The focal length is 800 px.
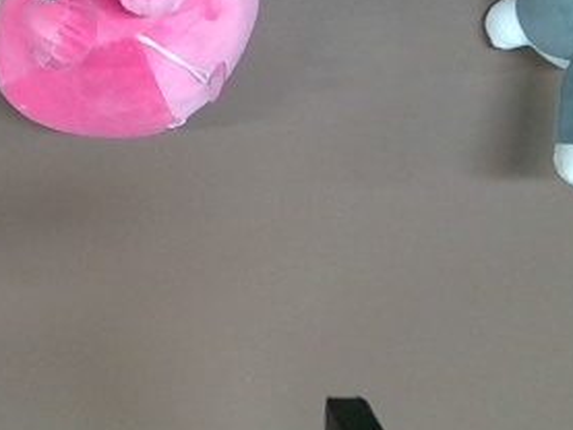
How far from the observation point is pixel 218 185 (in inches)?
26.09

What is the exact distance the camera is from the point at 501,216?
2.307ft

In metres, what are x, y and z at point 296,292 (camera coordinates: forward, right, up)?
(0.704, 0.007, -0.065)

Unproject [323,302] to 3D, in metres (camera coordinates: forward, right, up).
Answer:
(0.710, 0.029, -0.073)

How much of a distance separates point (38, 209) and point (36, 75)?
18.6 centimetres

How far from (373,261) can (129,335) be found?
0.218 m

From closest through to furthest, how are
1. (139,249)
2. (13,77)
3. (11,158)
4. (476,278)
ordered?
1. (13,77)
2. (11,158)
3. (139,249)
4. (476,278)

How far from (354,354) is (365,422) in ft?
1.948

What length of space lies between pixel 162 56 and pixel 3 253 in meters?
0.274

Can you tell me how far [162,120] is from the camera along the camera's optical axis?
53.3 centimetres

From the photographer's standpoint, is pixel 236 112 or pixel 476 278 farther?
pixel 476 278

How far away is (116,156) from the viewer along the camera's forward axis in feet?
2.111

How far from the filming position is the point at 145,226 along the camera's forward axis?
26.25 inches

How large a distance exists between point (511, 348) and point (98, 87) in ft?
1.450

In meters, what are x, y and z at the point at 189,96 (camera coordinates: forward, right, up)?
(0.514, -0.063, 0.077)

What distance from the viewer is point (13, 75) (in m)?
0.502

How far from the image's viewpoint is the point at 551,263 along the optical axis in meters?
0.723

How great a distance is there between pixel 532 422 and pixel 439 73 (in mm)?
329

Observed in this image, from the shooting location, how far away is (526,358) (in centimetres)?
75.1

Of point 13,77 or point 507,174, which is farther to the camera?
point 507,174

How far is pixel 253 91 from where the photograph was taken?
641 mm

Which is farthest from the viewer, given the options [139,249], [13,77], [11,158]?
[139,249]

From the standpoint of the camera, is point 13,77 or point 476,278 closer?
point 13,77
